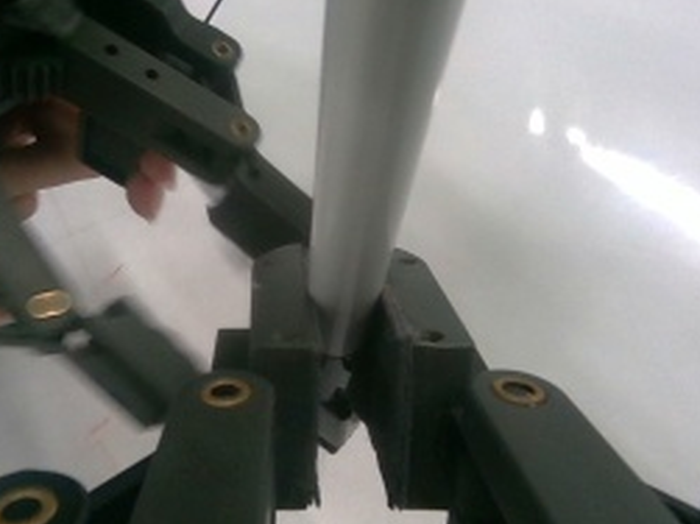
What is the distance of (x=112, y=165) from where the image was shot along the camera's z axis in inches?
6.52

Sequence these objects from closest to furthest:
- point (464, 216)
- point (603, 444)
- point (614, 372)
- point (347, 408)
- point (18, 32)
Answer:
1. point (603, 444)
2. point (347, 408)
3. point (18, 32)
4. point (614, 372)
5. point (464, 216)

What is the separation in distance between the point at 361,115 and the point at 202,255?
241 mm

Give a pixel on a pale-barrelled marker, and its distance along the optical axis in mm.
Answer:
(380, 107), 62 mm

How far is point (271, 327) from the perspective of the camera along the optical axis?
8.1 cm

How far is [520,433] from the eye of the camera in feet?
0.217

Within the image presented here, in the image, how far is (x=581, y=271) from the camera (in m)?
0.281

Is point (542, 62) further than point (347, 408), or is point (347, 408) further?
point (542, 62)

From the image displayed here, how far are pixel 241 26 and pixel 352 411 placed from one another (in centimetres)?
25.7

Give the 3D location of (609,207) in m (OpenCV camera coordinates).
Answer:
(0.121, -0.026, 0.301)

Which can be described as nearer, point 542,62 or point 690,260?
point 690,260

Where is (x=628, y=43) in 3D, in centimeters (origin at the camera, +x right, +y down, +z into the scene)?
(13.7, -10.9, 31.8)

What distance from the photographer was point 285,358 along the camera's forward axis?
78mm

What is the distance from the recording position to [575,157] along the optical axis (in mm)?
312

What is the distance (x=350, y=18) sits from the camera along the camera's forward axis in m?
0.056

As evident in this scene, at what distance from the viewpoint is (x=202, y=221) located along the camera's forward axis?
309 millimetres

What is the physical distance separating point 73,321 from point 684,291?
0.825ft

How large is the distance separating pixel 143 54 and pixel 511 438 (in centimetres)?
12.0
